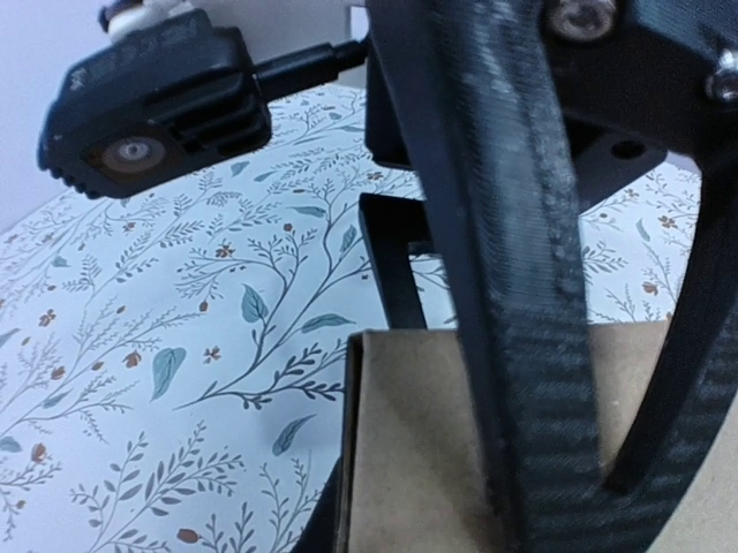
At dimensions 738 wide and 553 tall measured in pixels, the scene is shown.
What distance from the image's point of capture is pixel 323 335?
0.645 feet

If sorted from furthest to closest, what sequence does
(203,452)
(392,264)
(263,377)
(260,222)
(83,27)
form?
(83,27) → (260,222) → (263,377) → (203,452) → (392,264)

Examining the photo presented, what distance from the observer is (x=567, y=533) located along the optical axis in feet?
0.10

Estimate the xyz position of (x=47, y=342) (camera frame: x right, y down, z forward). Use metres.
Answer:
(-0.208, 0.047, 0.197)

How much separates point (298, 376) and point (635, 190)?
0.32 metres

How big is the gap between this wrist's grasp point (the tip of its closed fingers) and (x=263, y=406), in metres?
0.09

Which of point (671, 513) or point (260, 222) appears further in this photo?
point (260, 222)

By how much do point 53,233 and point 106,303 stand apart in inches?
6.48

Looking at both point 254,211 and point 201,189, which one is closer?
point 254,211

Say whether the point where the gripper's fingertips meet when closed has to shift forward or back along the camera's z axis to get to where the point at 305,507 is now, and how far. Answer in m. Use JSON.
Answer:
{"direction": "back", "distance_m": 0.025}

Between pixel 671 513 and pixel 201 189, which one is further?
pixel 201 189

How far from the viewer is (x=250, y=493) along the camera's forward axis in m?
0.14

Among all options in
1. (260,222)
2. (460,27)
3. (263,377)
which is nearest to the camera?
(460,27)

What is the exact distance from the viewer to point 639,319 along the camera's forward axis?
18.6 cm

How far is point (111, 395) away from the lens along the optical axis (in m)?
0.17

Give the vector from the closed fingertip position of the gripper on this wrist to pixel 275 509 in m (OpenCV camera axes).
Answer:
(-0.035, 0.040, 0.037)

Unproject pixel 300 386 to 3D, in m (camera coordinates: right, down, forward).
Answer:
(-0.030, 0.053, 0.174)

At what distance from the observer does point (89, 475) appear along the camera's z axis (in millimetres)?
135

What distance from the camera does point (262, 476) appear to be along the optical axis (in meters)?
0.14

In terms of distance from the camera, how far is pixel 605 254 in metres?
0.23

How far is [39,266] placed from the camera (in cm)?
26.0

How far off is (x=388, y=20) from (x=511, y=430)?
0.139ft

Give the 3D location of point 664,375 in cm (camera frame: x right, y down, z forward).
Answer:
(3.6, 1.3, 3.7)

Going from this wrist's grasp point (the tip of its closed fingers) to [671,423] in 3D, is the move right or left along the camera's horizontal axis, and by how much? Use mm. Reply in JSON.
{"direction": "right", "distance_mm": 34}

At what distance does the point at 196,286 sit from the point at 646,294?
0.28 m

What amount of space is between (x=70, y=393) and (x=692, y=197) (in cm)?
51.0

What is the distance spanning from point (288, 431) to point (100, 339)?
13.7 centimetres
